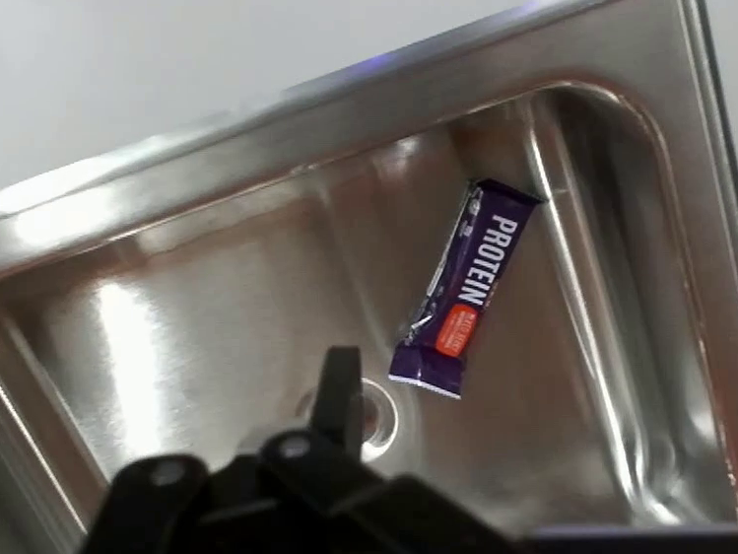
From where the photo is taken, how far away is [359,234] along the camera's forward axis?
0.441 m

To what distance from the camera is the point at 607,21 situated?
306 mm

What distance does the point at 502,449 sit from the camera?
487 millimetres

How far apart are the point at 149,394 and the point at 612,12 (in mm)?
350

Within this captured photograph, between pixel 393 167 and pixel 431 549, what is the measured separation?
1.180 feet

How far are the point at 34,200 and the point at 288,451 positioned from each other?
0.830ft

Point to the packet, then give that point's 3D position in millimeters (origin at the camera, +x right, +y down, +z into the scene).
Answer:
[467, 283], at (60, 4, 434)

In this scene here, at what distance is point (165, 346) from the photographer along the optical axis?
460 millimetres

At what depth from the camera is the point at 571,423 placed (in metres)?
0.480

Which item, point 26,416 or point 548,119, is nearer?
point 548,119

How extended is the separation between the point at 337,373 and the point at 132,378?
0.356 m

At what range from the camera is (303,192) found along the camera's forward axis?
0.433 m

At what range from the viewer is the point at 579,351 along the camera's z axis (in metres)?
0.464

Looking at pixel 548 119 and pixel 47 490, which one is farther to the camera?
pixel 47 490

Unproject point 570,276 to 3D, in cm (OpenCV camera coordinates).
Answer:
(12.8, 0.0, 44.6)

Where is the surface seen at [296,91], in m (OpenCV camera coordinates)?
(-0.031, -0.079, 0.310)

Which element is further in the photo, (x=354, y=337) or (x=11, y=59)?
(x=354, y=337)

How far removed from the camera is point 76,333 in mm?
454
